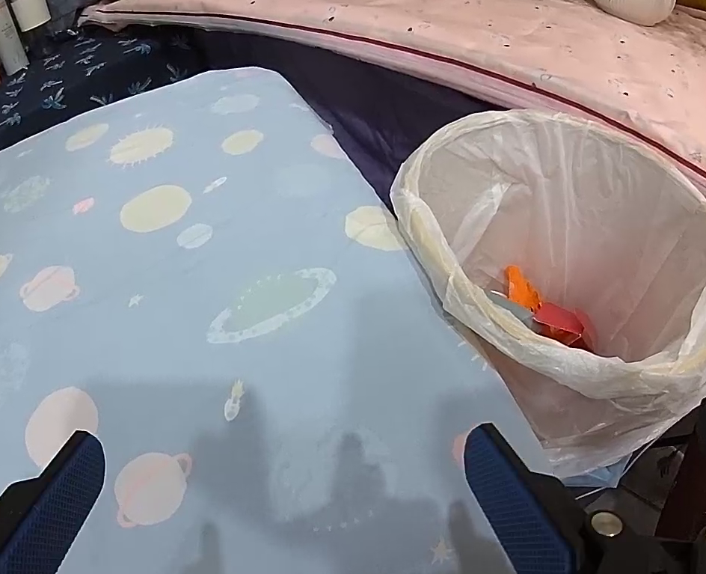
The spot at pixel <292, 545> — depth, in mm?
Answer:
161
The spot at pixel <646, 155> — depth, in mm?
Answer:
309
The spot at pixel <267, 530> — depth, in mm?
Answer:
165
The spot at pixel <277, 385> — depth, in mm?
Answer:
209
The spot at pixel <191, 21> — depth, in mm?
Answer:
586
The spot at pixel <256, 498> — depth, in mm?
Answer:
174
